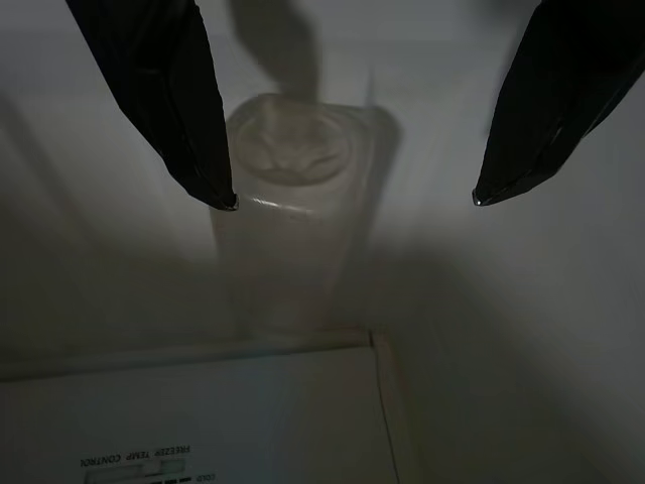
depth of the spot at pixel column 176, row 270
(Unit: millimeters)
207
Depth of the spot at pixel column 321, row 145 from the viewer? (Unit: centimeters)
14.8
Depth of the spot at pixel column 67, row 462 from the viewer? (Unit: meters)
0.251
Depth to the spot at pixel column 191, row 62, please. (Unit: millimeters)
71
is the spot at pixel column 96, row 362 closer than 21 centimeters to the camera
no
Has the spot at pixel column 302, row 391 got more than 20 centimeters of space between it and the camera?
yes
